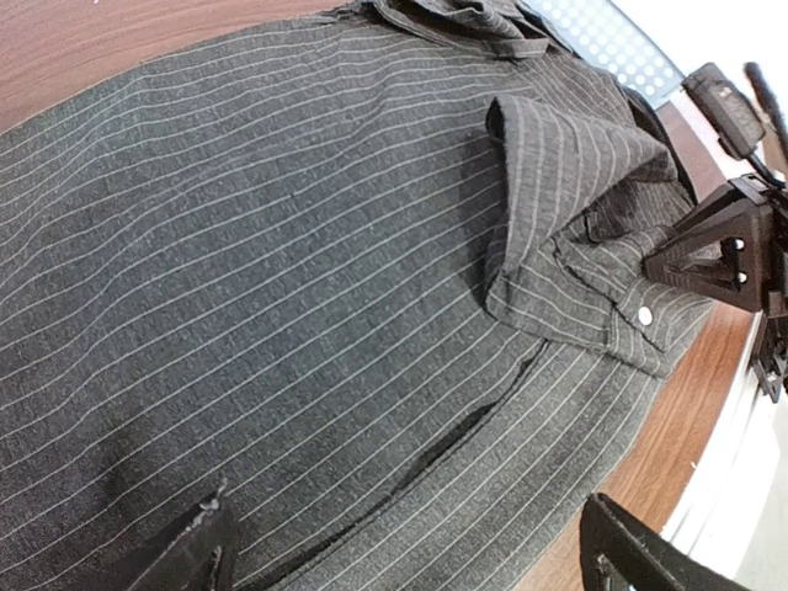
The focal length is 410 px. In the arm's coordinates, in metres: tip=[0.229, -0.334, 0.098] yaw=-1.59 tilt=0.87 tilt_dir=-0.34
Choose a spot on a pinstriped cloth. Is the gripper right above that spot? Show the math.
Pinstriped cloth: at (321, 255)
Spot straight below the gripper: (344, 498)
Gap right in the image ~ -0.017 m
Gap up in the image ~ 0.111 m
Image right, in the arm's axes = (cos(yaw), sin(yaw)) = (cos(-1.59), sin(-1.59)) = (-0.019, -1.000)
Image up, in the arm's axes = (-sin(yaw), cos(yaw)) = (1.000, -0.019)
Move = gap right * image right + gap up * image up = -0.017 * (-0.019, -1.000) + 0.111 * (1.000, -0.019) = (0.111, 0.015) m
New position = tip + move = (0.229, -0.334) + (0.111, 0.015) = (0.340, -0.319) m
Length of the move = sqrt(0.111**2 + 0.015**2) = 0.112 m
Lined up (within 0.02 m)? 0.112 >= 0.02, so no
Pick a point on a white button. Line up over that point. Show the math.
White button: at (644, 314)
Spot straight below the gripper: (344, 498)
Gap right in the image ~ 0.188 m
Gap up in the image ~ 0.102 m
Image right, in the arm's axes = (cos(yaw), sin(yaw)) = (cos(-1.59), sin(-1.59)) = (-0.019, -1.000)
Image up, in the arm's axes = (-sin(yaw), cos(yaw)) = (1.000, -0.019)
Move = gap right * image right + gap up * image up = 0.188 * (-0.019, -1.000) + 0.102 * (1.000, -0.019) = (0.098, -0.190) m
New position = tip + move = (0.229, -0.334) + (0.098, -0.190) = (0.327, -0.524) m
Length of the move = sqrt(0.098**2 + (-0.190)**2) = 0.214 m
Lined up before the move (within 0.02 m)? 0.214 >= 0.02, so no
